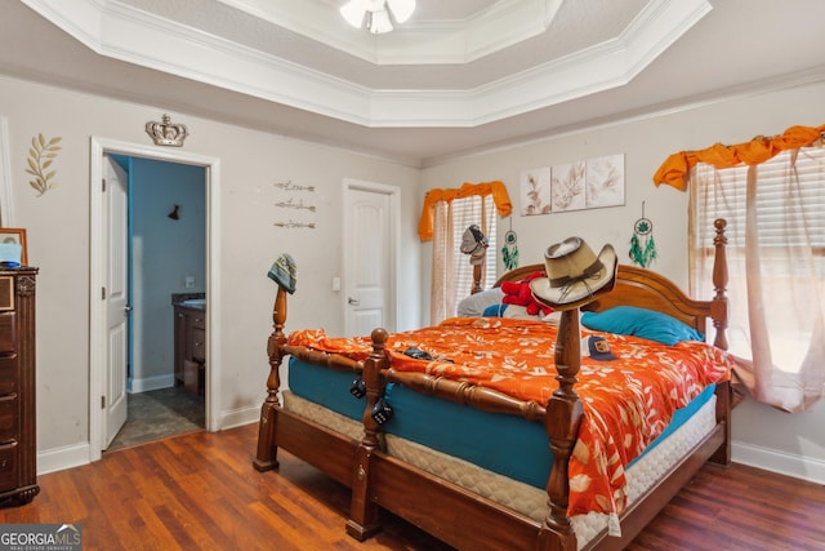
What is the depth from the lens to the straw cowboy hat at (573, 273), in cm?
144.1
